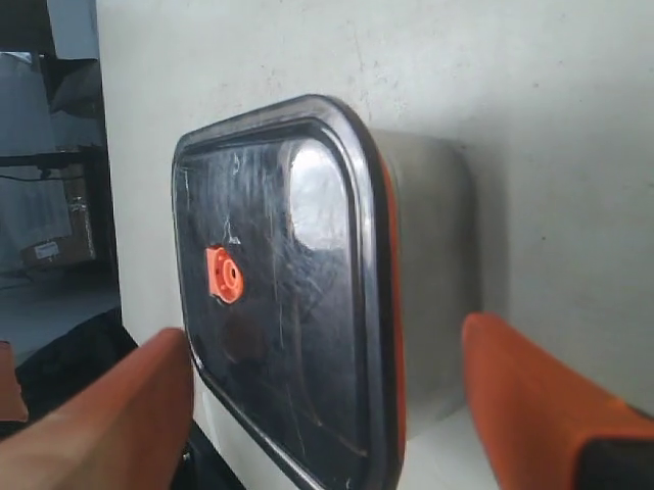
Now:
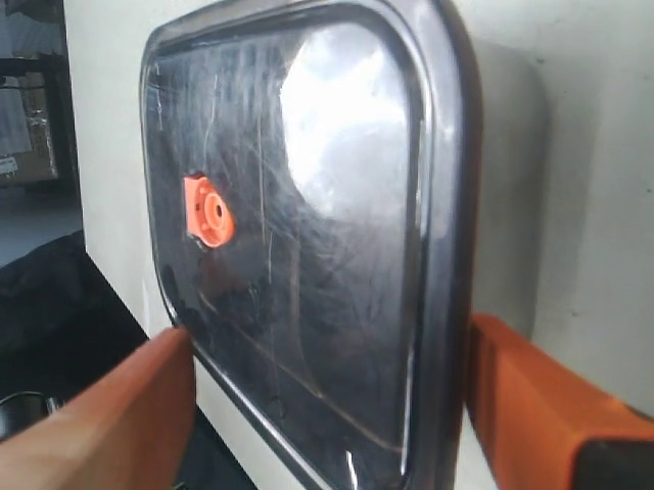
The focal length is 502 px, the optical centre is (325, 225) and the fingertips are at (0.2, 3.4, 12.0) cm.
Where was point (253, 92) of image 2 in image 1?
[253, 183]
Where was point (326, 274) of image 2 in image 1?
[306, 312]
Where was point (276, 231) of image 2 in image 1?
[272, 284]
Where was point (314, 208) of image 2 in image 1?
[296, 264]
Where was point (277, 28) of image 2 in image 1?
[266, 139]
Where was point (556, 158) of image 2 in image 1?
[482, 220]
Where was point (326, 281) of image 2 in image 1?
[307, 317]
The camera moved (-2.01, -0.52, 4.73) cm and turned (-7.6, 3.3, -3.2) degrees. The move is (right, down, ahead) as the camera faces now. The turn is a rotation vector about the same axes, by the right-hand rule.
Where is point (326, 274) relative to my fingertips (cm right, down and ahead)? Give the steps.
Match in image 1: (306, 312)
Lens distortion: small
Without the rotation = (306, 312) rotated by (7.6, -3.3, 3.2) degrees = (274, 243)
Shift in x = 274 - 326 = -52 px
Pixels from centre = 274 - 325 = -51 px
Depth = (focal length · move right - pixels from centre · move ahead) / shift = (502 · (-2.01) - (-51) · 4.73) / (-52) = (-1009.02 - (-241.23)) / (-52) = -767.79 / (-52) = 14.8 cm
Right of the camera = (x - centre x) · depth / focal length = (326 - 325) · 14.8 / 502 = 0.0 cm
Down from the camera = (y - centre y) · depth / focal length = (274 - 225) · 14.8 / 502 = 1.4 cm
Offset = (right, down, depth) - fingertips = (0.0, 1.4, 14.8) - (0.2, 3.4, 12.0) = (-0.2, -2.0, 2.8) cm
If I closed now, would that point be between the fingertips? no
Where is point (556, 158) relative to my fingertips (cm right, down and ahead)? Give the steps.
Match in image 1: (482, 220)
Lens distortion: small
Without the rotation = (482, 220) rotated by (7.6, -3.3, 3.2) degrees = (454, 162)
Shift in x = 454 - 556 = -102 px
Pixels from centre = 454 - 325 = 129 px
Depth = (focal length · move right - pixels from centre · move ahead) / shift = (502 · (-2.01) - 129 · 4.73) / (-102) = (-1009.02 - 610.17) / (-102) = -1619.19 / (-102) = 15.9 cm
Right of the camera = (x - centre x) · depth / focal length = (556 - 325) · 15.9 / 502 = 7.3 cm
Down from the camera = (y - centre y) · depth / focal length = (158 - 225) · 15.9 / 502 = -2.1 cm
Offset = (right, down, depth) - fingertips = (7.3, -2.1, 15.9) - (0.2, 3.4, 12.0) = (7.1, -5.5, 3.9) cm
If I closed now, would that point be between the fingertips? no
